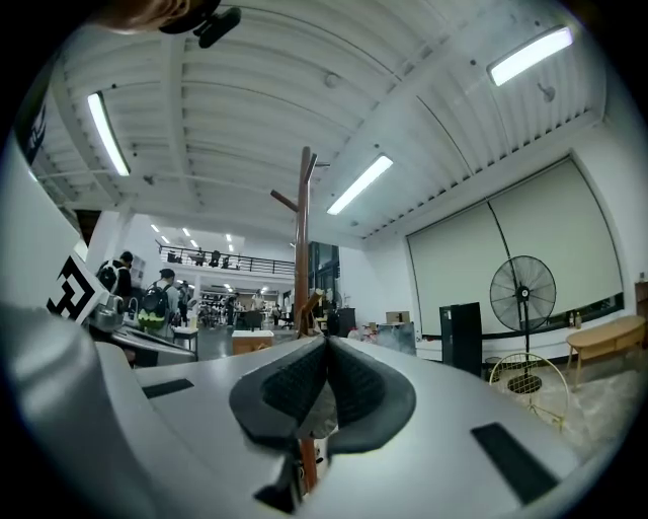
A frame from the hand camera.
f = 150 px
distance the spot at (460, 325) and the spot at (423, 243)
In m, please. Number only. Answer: 2.053
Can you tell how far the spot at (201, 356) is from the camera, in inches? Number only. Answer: 97.8
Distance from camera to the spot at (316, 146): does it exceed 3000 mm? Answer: Nope.
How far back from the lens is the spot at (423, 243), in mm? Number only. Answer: 3076
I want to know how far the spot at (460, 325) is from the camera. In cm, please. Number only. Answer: 149.1
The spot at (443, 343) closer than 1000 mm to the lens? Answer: Nope.
